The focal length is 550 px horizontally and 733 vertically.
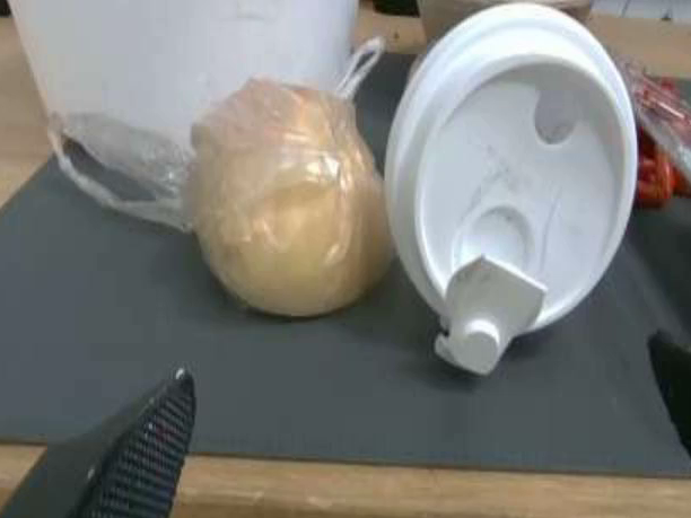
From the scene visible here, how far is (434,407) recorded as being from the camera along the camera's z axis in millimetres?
185

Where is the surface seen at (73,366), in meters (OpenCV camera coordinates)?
(-0.095, 0.028, 0.195)

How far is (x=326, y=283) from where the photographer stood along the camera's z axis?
0.683ft

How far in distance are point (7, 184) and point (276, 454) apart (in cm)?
21.4

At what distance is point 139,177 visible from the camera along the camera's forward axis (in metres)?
0.26

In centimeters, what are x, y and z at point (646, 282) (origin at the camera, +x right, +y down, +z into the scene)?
(14.0, 0.8, 24.8)

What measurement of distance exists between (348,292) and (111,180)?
14.7cm

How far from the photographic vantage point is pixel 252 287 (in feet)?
0.68

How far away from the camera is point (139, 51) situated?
278 mm

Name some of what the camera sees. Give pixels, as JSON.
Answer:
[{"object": "clear lidded cup", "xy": [508, 168]}]

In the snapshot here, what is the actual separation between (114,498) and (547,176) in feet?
0.49

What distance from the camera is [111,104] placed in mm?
295

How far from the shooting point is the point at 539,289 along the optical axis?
17.5cm

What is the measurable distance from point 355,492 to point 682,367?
92 mm

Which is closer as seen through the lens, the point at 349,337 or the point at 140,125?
the point at 349,337

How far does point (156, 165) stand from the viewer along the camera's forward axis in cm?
25.9

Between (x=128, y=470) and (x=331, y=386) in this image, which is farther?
(x=331, y=386)

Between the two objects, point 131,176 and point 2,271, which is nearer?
point 2,271
